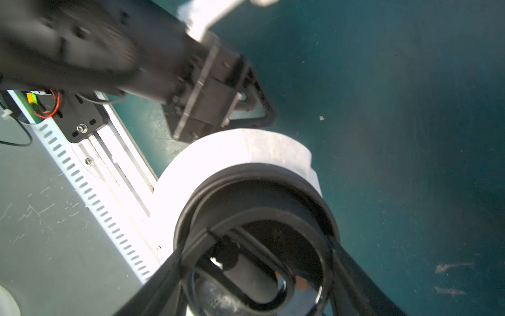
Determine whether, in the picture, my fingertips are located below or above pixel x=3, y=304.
Above.
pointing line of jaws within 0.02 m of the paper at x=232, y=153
No.
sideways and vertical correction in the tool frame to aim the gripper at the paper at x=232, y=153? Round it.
1 cm to the left, 5 cm up.
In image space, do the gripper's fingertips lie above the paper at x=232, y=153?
No.
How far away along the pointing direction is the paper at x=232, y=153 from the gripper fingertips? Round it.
2 cm.
